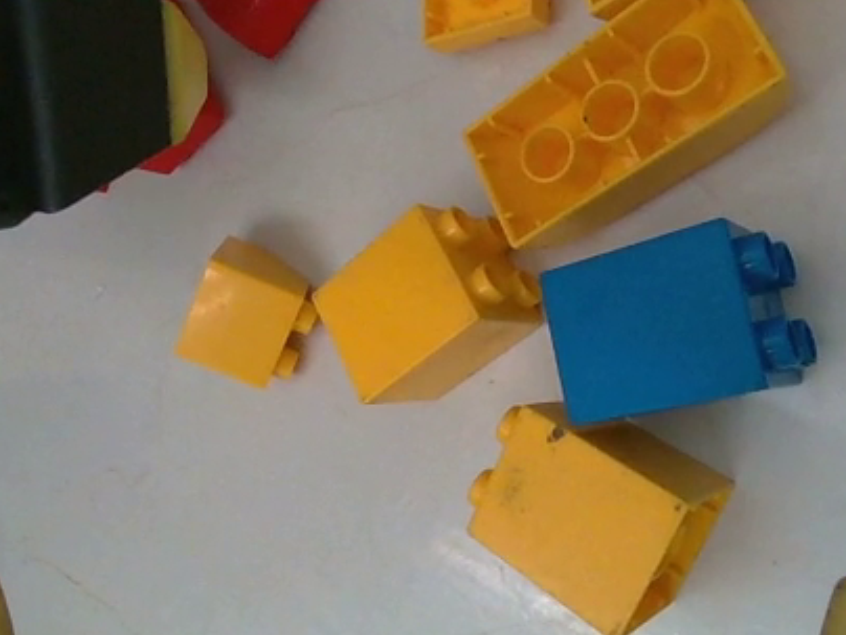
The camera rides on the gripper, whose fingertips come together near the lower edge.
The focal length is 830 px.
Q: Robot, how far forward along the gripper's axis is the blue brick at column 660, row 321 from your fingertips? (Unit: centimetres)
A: The blue brick at column 660, row 321 is 6.8 cm ahead.
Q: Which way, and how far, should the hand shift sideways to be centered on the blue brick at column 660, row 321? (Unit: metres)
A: Maybe 0.046 m right.
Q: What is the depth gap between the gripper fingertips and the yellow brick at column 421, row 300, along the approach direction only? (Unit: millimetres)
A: Something like 99 mm.
